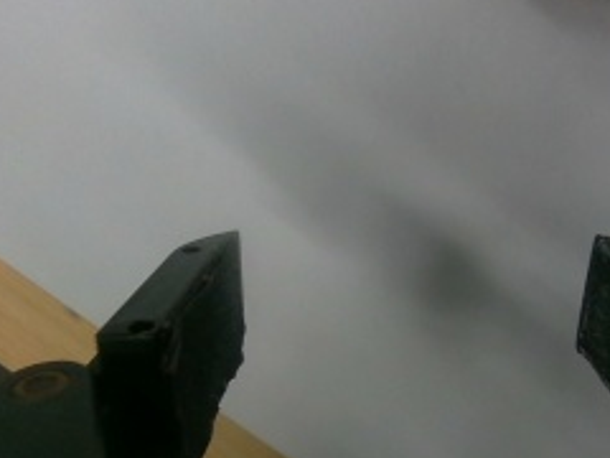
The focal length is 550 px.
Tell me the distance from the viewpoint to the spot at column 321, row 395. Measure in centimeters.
16.0 cm
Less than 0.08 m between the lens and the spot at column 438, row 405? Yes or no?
No
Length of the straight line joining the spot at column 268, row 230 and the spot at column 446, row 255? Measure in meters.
0.049 m
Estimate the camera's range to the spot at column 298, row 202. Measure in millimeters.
149 mm
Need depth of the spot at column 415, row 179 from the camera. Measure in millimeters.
142 mm
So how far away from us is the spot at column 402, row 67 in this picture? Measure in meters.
0.137 m
